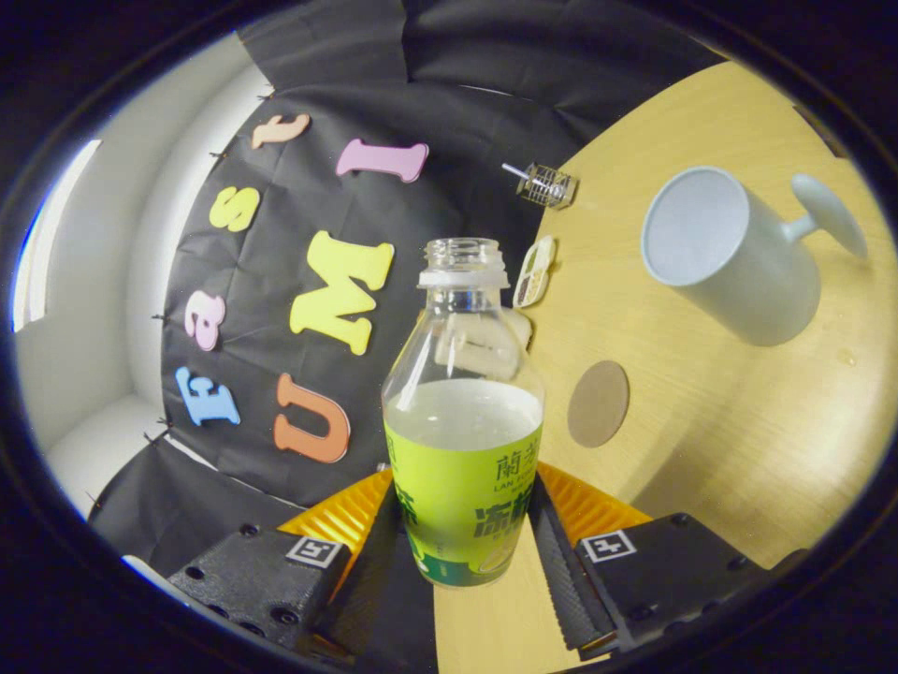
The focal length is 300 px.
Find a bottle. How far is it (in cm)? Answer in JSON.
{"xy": [462, 389], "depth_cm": 9.2}
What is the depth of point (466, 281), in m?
0.096
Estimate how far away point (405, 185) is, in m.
0.701
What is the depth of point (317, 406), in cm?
83.2
